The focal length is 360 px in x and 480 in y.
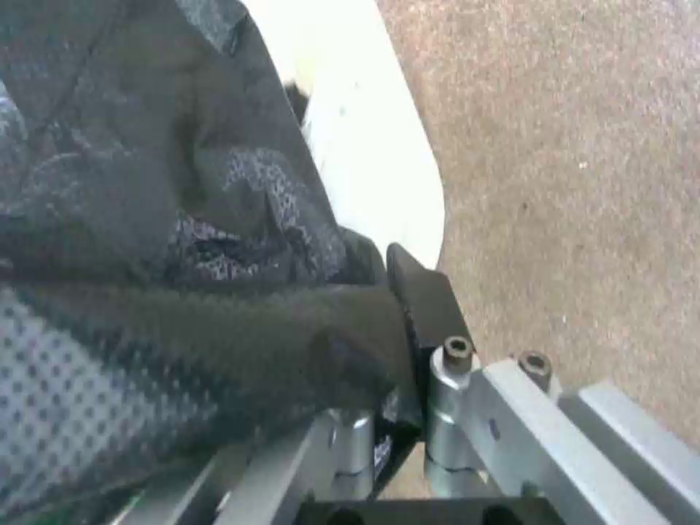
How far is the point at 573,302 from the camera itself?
1.012ft

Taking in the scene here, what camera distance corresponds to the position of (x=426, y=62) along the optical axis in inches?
15.77

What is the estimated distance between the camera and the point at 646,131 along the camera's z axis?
29.9 cm

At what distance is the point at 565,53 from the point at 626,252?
0.151 meters

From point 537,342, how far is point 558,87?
18.2cm

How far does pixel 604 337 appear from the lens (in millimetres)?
296

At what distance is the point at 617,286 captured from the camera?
295mm

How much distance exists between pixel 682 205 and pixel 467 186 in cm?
17.0

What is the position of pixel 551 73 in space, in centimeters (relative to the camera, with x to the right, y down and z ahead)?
(19.3, -13.6, 33.7)

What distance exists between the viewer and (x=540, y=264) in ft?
1.061

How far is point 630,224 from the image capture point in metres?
0.296

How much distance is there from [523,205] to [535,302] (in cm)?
6.9

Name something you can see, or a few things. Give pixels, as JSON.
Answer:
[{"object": "bag", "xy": [183, 292]}]

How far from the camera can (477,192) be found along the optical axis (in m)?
0.356

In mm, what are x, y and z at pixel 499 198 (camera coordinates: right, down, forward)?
(145, -47, 346)
